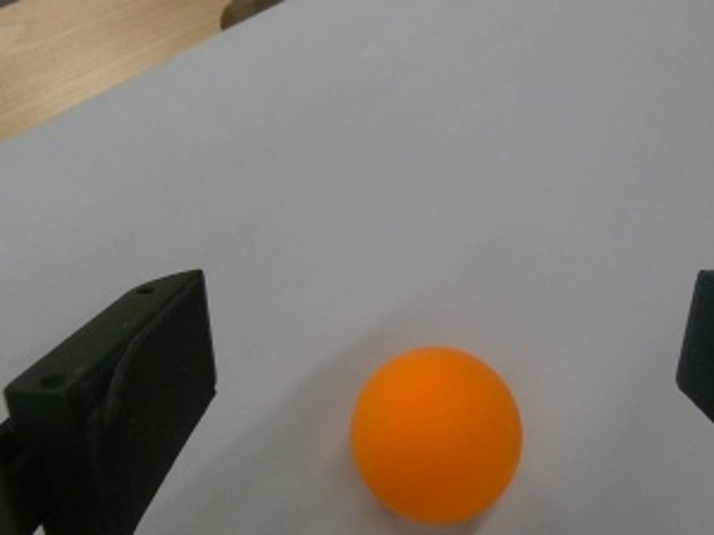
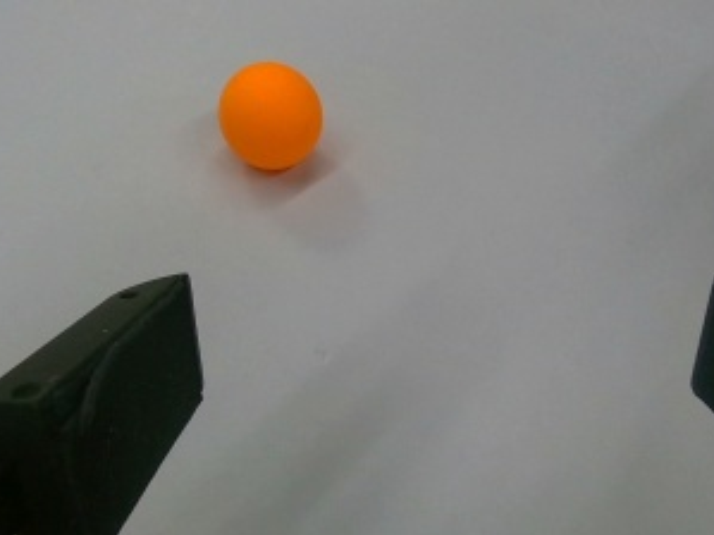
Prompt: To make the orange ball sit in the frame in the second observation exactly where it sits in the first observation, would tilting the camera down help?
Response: No

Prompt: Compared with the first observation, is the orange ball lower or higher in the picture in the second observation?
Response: Higher

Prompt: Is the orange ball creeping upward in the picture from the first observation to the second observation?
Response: Yes

